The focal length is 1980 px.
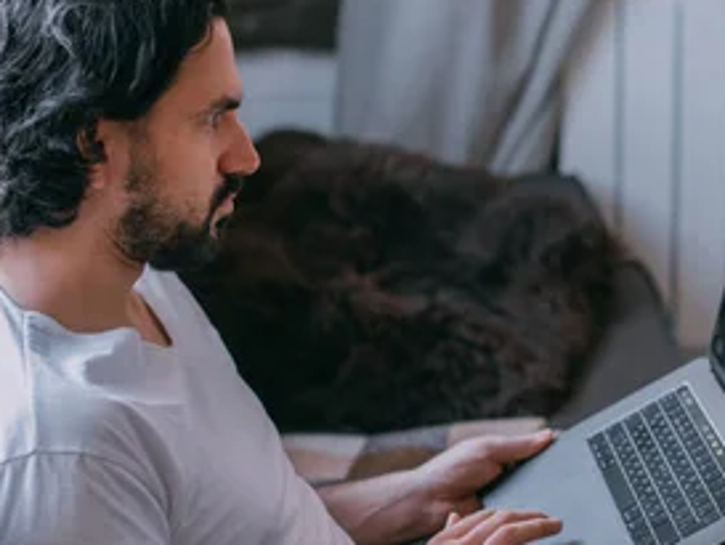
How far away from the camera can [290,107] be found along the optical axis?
306 centimetres

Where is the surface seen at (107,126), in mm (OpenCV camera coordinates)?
(-189, -108, 1495)

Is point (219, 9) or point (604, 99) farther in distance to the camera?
point (604, 99)

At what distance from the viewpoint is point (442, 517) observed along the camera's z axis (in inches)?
72.5

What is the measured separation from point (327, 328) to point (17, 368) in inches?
39.1

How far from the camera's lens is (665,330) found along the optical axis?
2.50 meters

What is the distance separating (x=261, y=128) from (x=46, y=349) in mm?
1641

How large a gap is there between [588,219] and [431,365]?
1.22ft

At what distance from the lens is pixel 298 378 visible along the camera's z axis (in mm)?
2403

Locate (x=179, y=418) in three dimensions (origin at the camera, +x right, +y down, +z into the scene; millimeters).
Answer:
(-135, 108, 1473)

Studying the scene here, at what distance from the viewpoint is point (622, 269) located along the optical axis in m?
2.72

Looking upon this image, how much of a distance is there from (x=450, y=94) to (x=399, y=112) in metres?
0.08

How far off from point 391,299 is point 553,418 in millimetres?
270

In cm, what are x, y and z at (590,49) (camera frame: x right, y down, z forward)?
(34, -33, 292)

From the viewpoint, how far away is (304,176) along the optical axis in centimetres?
266

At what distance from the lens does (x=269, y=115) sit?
307 centimetres

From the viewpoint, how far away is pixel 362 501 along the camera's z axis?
6.13 ft

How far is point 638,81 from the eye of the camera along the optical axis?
9.58 feet

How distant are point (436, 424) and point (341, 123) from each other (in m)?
0.73

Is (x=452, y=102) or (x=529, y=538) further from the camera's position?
(x=452, y=102)

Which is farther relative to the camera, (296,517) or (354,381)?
(354,381)

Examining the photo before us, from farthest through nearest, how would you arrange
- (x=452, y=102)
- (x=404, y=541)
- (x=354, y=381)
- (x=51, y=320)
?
(x=452, y=102)
(x=354, y=381)
(x=404, y=541)
(x=51, y=320)

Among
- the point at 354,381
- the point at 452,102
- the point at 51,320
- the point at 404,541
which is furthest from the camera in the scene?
the point at 452,102
